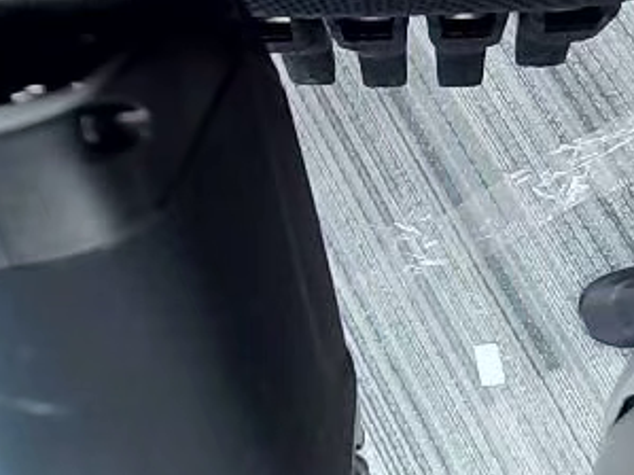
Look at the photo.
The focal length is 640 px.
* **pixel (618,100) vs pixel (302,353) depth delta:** 49.9 centimeters
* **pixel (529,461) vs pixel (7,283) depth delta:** 56.0 centimeters
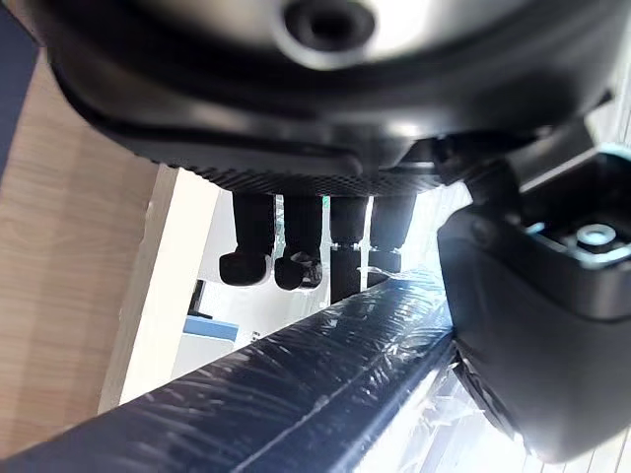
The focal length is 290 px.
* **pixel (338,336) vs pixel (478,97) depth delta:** 3.7 centimeters
